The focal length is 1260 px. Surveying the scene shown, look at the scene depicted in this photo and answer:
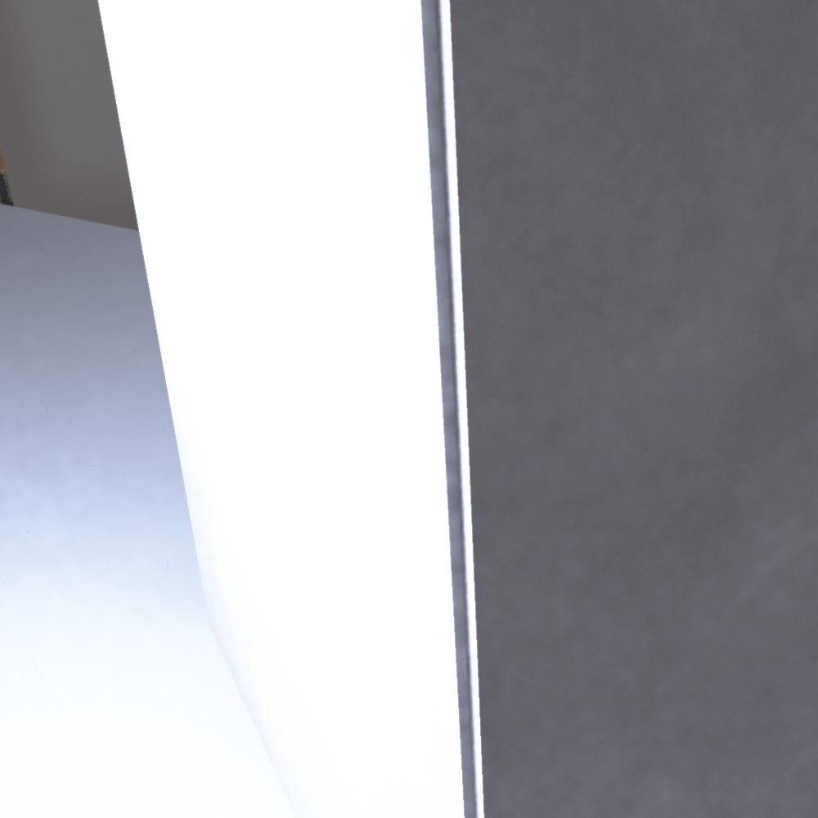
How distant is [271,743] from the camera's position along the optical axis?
2.498 ft

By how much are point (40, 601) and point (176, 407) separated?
244 mm

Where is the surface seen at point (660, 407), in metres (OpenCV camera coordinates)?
(0.070, 0.000, 0.350)

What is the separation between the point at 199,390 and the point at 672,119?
424 mm

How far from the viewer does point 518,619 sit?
0.36 metres

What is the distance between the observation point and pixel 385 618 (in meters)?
0.44

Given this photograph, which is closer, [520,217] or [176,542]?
[520,217]

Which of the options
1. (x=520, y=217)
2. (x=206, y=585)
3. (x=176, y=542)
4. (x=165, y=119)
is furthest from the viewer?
(x=176, y=542)

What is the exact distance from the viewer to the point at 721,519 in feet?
1.25

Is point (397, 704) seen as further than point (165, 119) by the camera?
No

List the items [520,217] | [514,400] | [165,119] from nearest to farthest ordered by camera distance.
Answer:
[520,217] → [514,400] → [165,119]

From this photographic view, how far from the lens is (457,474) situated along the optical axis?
342 mm

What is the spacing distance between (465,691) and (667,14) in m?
0.20

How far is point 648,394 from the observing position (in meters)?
0.35

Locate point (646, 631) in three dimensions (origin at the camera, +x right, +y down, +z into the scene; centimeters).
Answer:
(7.3, 6.9, 38.9)

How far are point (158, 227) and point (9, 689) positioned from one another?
0.36 m

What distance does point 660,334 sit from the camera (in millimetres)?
338

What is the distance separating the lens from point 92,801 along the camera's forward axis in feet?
2.50

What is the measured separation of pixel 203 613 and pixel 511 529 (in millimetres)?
603

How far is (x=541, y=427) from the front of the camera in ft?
1.10

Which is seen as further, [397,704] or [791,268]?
[397,704]

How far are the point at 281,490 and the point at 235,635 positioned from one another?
272 mm

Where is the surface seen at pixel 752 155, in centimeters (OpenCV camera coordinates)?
(8.8, -6.5, 32.3)
